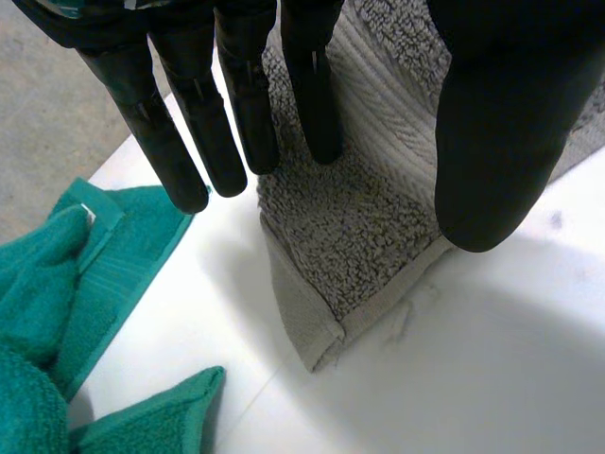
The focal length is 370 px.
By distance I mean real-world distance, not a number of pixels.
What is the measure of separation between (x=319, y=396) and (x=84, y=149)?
566 mm

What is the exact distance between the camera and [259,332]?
0.507 ft

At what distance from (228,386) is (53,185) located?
0.534m

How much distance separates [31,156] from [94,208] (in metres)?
0.269

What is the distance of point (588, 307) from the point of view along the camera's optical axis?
103 millimetres

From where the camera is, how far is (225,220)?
0.226m

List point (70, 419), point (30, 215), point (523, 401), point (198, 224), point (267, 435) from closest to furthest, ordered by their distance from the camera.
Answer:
point (523, 401), point (267, 435), point (70, 419), point (198, 224), point (30, 215)

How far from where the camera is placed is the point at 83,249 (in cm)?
31.2

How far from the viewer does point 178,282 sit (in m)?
0.211

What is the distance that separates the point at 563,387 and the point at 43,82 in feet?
2.070

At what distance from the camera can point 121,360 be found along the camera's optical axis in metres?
0.196

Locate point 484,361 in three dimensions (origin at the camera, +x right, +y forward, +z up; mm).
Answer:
(51, 105, -37)

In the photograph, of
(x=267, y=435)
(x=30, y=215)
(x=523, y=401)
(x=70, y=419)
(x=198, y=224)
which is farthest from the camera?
(x=30, y=215)

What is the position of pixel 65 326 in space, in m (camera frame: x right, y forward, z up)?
(-0.157, 0.243, -0.064)

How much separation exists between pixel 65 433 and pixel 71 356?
7.3 cm

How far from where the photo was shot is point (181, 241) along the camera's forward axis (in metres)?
0.238

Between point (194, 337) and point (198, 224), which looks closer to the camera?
point (194, 337)

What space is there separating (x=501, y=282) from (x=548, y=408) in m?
0.037

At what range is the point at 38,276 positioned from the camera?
271 millimetres

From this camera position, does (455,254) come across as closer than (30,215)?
Yes

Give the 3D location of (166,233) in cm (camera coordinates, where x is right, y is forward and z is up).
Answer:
(-9.4, 25.4, -0.2)

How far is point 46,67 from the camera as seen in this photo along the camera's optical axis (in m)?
0.496

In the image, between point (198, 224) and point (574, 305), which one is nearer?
point (574, 305)
